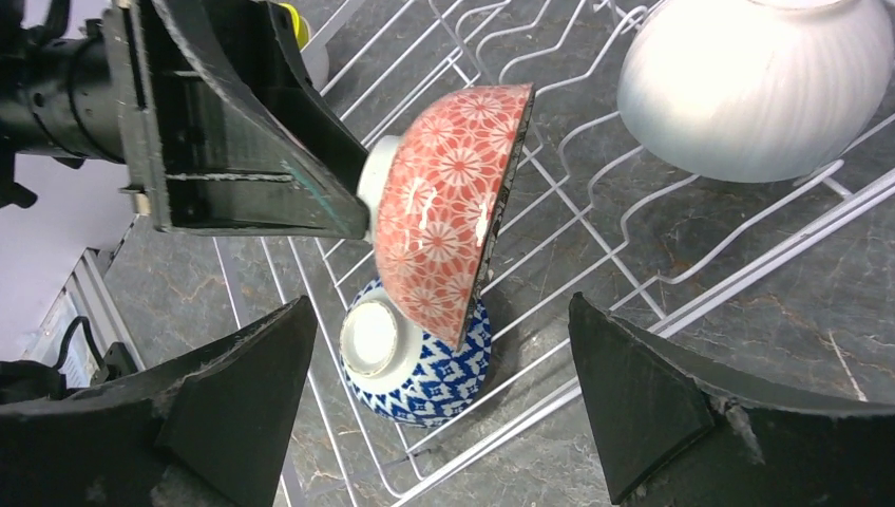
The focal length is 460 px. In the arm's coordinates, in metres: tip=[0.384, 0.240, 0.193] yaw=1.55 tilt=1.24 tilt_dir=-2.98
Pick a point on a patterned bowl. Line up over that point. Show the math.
Patterned bowl: at (415, 377)
Going straight down, the gripper lands at: (455, 311)
Error right in the image ≈ -0.082 m
Error up in the image ≈ -0.017 m
Image right, in the arm's axes = (cos(yaw), sin(yaw)) = (cos(1.55), sin(1.55)) = (0.021, 1.000)
Image up, in the arm's axes = (-sin(yaw), cos(yaw)) = (-1.000, 0.021)
Move = error right × image right + error up × image up = -0.082 × (0.021, 1.000) + (-0.017) × (-1.000, 0.021) = (0.015, -0.082) m
Goal = tip + move = (0.384, 0.240) + (0.015, -0.082) = (0.399, 0.158) m
Distance to move = √(0.015² + (-0.082)²) = 0.083 m
Already lined up (within 0.02 m)? 0.083 ≥ 0.02, so no
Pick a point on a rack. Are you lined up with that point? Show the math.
Rack: at (458, 36)
Going straight down, the gripper lands at: (455, 311)
Error right in the image ≈ -0.075 m
Error up in the image ≈ 0.282 m
Image right, in the arm's axes = (cos(yaw), sin(yaw)) = (cos(1.55), sin(1.55)) = (0.021, 1.000)
Image up, in the arm's axes = (-sin(yaw), cos(yaw)) = (-1.000, 0.021)
Move = error right × image right + error up × image up = -0.075 × (0.021, 1.000) + 0.282 × (-1.000, 0.021) = (-0.284, -0.069) m
Goal = tip + move = (0.384, 0.240) + (-0.284, -0.069) = (0.100, 0.171) m
Distance to move = √((-0.284)² + (-0.069)²) = 0.292 m
Lined up (within 0.02 m)? 0.292 ≥ 0.02, so no
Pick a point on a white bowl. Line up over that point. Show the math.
White bowl: at (754, 83)
Going straight down, the gripper lands at: (455, 311)
Error right in the image ≈ 0.109 m
Error up in the image ≈ 0.094 m
Image right, in the arm's axes = (cos(yaw), sin(yaw)) = (cos(1.55), sin(1.55)) = (0.021, 1.000)
Image up, in the arm's axes = (-sin(yaw), cos(yaw)) = (-1.000, 0.021)
Move = error right × image right + error up × image up = 0.109 × (0.021, 1.000) + 0.094 × (-1.000, 0.021) = (-0.092, 0.111) m
Goal = tip + move = (0.384, 0.240) + (-0.092, 0.111) = (0.292, 0.351) m
Distance to move = √((-0.092)² + 0.111²) = 0.144 m
Already lined up (within 0.02 m)? 0.144 ≥ 0.02, so no
